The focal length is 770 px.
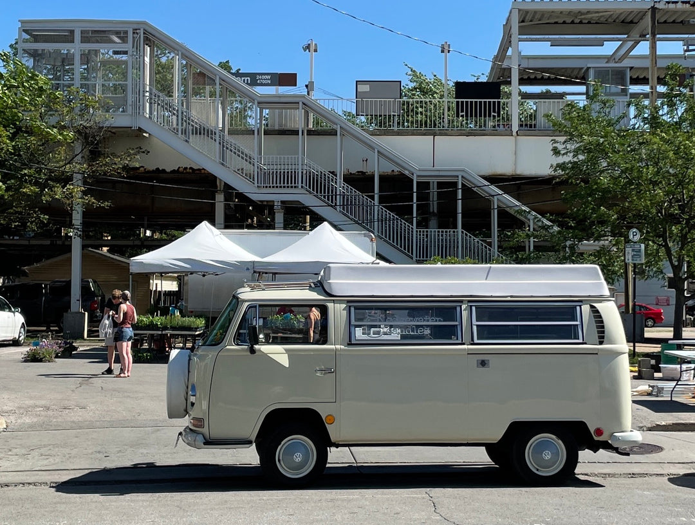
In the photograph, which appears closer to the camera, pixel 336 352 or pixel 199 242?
pixel 336 352

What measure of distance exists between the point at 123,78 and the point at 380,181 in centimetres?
1018

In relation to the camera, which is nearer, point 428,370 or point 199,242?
point 428,370

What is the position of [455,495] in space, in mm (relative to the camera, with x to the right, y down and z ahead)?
(1030, 2215, 7305)

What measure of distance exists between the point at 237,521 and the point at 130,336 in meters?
9.96

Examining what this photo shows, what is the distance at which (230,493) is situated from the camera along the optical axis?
746cm

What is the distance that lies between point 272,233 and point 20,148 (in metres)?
8.99

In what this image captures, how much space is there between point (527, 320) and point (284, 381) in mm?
2519

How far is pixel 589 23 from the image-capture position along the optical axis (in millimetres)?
30578

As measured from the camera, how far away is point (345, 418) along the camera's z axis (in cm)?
748

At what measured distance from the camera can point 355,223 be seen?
83.2ft

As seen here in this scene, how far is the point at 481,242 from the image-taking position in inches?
1009

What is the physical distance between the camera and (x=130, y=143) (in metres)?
28.0

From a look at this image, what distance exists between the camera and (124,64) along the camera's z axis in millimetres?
26281

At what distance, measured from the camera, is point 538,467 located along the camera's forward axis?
7.70 meters

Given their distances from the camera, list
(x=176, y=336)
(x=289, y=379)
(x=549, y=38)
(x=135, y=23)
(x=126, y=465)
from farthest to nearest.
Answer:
(x=549, y=38) → (x=135, y=23) → (x=176, y=336) → (x=126, y=465) → (x=289, y=379)

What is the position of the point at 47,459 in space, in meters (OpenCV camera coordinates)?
(-3.60, 2.36, 9.23)

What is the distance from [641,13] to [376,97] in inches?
417

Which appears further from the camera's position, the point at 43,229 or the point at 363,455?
the point at 43,229

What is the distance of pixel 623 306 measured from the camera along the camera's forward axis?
1174 inches

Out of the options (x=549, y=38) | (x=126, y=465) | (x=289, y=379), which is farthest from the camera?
(x=549, y=38)

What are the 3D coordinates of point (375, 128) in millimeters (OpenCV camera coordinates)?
(1055, -5032, 28984)

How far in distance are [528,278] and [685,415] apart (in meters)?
5.80
